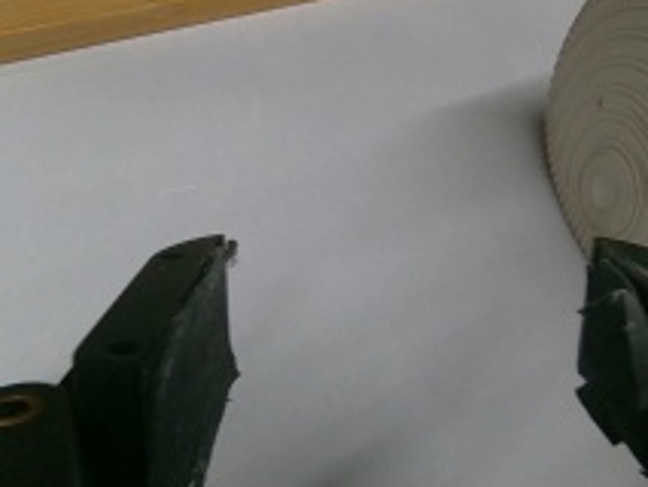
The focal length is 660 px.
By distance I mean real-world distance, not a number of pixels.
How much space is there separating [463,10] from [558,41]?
0.035m

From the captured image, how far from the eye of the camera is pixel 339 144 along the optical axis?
0.188m

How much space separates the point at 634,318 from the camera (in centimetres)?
8.3

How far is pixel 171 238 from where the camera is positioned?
0.163 metres

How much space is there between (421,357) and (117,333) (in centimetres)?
9.1

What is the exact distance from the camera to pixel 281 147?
18.5 centimetres

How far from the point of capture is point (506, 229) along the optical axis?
179 millimetres

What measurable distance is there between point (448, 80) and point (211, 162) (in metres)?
0.083

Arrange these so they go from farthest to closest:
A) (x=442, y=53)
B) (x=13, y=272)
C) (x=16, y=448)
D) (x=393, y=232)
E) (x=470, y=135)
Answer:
(x=442, y=53)
(x=470, y=135)
(x=393, y=232)
(x=13, y=272)
(x=16, y=448)

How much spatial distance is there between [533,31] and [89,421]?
0.693 feet

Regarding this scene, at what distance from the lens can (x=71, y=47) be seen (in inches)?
7.65

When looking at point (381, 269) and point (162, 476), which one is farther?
point (381, 269)

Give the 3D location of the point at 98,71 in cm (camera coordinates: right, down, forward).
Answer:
(-6.4, -4.9, 19.2)

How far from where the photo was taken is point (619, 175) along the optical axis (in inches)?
6.16

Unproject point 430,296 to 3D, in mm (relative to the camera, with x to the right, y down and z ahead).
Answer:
(27, 13, 163)

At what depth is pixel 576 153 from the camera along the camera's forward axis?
0.174 metres

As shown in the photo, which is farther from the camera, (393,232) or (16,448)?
(393,232)

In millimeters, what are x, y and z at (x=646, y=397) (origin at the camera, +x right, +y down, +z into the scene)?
(38, 18, 75)

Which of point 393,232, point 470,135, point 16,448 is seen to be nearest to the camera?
point 16,448

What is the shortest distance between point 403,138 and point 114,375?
0.138m

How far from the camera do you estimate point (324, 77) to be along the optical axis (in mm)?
203

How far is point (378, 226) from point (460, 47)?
0.084 m

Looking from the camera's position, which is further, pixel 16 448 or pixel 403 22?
pixel 403 22
